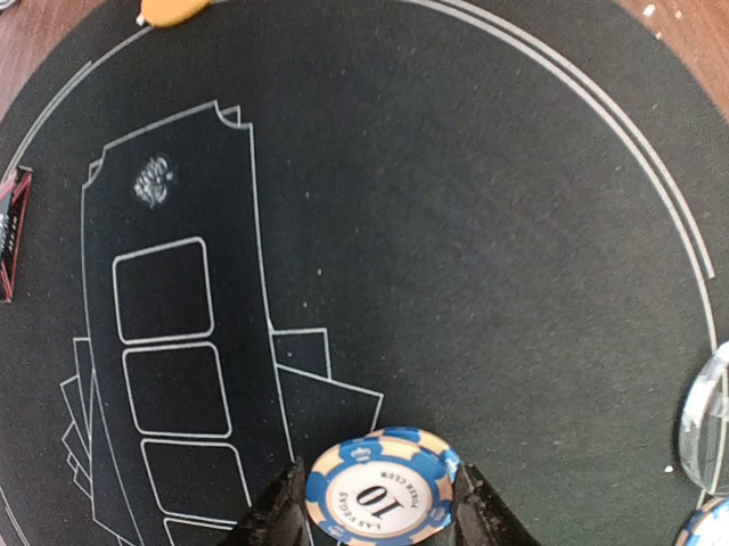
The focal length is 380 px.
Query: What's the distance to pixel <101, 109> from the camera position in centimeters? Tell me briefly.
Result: 13 cm.
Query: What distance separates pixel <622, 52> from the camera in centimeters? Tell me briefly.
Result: Pixel <622, 52> sits about 10 cm away.
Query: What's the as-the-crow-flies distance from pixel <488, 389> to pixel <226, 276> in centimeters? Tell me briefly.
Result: My estimate is 9 cm.
